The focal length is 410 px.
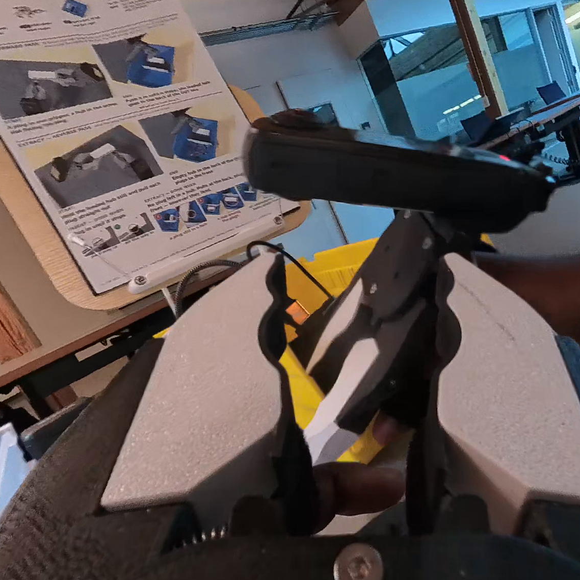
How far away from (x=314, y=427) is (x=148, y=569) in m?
0.157

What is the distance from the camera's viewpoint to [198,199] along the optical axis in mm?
573

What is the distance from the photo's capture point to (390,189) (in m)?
0.156

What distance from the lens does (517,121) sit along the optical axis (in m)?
2.993

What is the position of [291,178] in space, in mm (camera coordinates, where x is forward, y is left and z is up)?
(159, -2, 43)

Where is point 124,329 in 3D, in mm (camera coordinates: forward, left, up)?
(1910, 674, -166)

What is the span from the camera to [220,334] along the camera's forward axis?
0.318ft

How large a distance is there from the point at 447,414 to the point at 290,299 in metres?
0.317

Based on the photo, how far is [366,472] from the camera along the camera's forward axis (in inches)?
7.18

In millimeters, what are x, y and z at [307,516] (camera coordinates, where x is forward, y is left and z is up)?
(168, -9, -91)

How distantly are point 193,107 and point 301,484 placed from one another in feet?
1.846

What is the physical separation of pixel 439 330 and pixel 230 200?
0.515 metres

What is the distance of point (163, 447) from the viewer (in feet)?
0.240

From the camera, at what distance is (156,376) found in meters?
0.088

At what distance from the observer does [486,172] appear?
0.150 metres

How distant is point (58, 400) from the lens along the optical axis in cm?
251.1
